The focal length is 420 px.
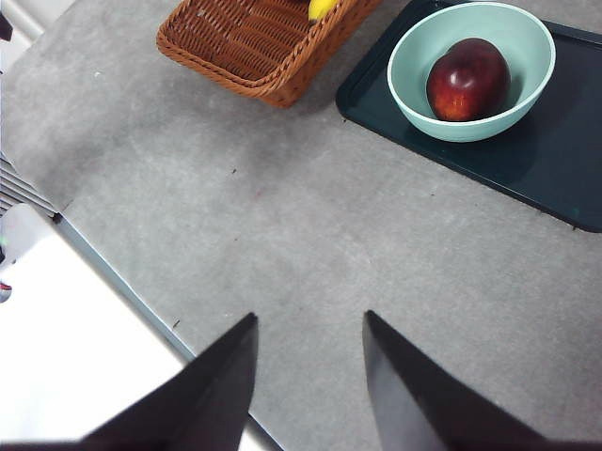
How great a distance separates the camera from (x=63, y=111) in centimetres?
56.6

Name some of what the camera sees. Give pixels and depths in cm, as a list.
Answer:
- teal bowl (413, 95): 37.2 cm
- plum (468, 79): 32.0 cm

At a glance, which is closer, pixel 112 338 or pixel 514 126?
pixel 514 126

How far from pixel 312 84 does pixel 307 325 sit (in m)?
0.253

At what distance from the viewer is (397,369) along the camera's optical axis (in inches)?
3.44

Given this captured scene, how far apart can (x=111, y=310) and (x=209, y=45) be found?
31.2 cm

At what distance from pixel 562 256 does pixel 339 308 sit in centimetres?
16.5

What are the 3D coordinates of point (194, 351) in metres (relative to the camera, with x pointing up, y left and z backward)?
(-0.109, 0.097, -0.363)

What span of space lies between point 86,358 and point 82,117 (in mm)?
316

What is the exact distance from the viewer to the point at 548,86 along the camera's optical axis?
359mm

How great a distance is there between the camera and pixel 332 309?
338 mm

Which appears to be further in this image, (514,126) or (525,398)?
(514,126)

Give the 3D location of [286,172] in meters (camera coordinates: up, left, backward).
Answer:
(0.050, 0.021, -0.410)

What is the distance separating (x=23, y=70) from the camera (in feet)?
2.112

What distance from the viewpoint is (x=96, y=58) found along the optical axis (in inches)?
23.39

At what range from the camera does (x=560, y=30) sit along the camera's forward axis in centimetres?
37.6

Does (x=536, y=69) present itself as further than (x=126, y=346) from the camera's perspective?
No

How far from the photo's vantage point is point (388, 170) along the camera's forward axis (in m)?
0.376
